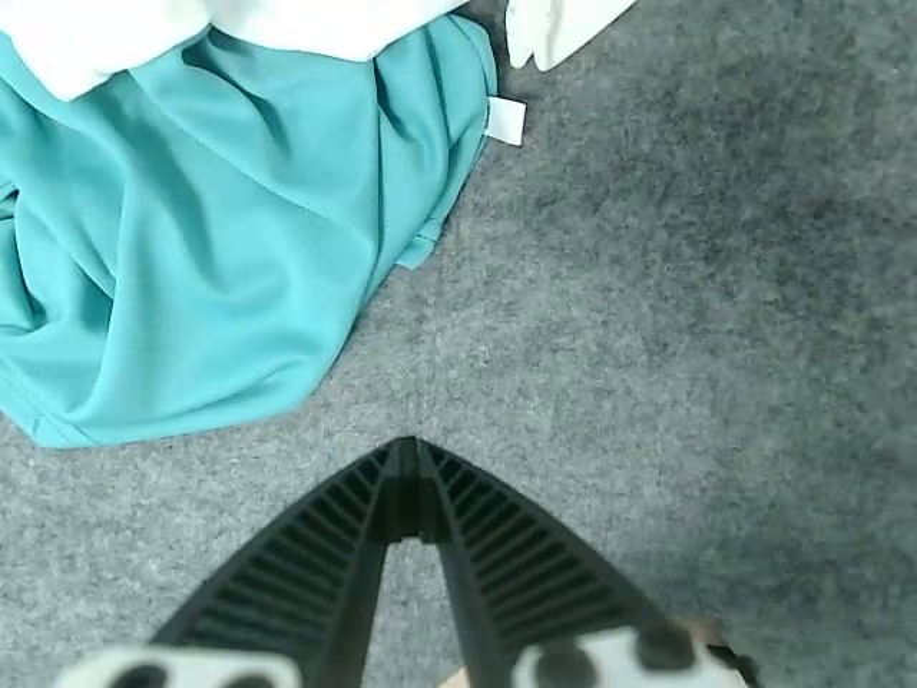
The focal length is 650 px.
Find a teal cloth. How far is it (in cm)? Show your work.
Location: (208, 214)
Edge pixels: (239, 41), (255, 418)
Apparent size = sqrt((255 - 239)**2 + (418 - 41)**2) = 377 px
True size ~ 12.0 cm
Depth = focal length * true size / apparent size = 650 * 12.0 / 377 = 20.7 cm
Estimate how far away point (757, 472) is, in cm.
22.7
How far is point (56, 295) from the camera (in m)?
0.221
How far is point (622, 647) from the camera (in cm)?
7.6
